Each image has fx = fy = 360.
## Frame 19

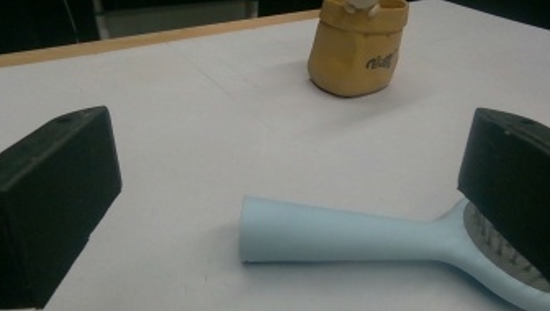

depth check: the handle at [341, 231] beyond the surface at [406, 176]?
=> No
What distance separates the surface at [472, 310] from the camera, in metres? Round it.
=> 0.16
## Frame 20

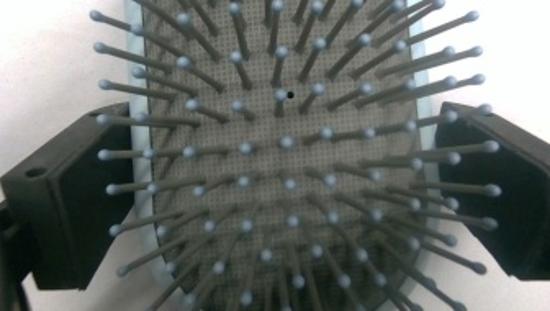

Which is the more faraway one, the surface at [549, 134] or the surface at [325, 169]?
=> surface at [549, 134]
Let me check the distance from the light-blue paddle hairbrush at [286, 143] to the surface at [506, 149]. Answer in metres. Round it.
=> 0.04
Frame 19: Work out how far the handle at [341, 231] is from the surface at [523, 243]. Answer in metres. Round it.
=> 0.10
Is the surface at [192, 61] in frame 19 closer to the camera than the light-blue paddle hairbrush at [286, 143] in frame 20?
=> No
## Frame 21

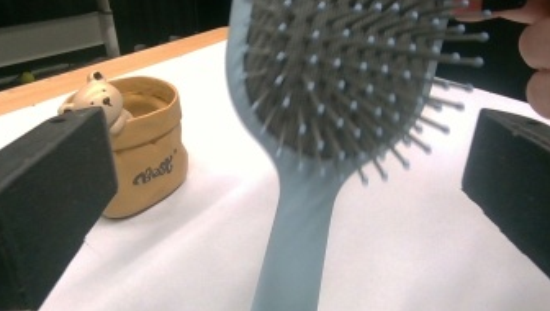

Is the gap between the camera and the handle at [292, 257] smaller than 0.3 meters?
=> Yes
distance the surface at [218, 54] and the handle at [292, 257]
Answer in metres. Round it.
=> 0.45
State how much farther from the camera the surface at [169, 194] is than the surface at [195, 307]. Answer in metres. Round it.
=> 0.07
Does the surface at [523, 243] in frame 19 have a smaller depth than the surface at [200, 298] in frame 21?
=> Yes
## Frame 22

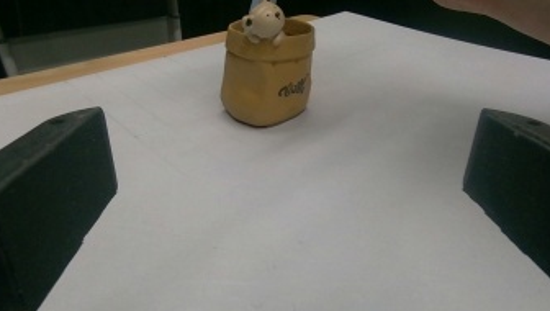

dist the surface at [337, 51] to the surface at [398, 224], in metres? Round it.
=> 0.34
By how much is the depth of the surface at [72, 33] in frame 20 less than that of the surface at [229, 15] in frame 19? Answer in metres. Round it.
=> 1.74
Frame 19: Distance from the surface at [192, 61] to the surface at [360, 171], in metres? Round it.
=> 0.23
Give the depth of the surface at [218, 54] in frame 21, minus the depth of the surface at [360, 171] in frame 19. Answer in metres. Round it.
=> 0.28
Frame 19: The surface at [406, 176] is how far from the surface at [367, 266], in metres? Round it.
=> 0.08
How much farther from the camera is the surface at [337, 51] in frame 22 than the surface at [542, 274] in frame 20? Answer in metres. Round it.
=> 0.44
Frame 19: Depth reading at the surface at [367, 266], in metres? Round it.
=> 0.18
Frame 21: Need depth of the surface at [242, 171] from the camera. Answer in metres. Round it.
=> 0.31
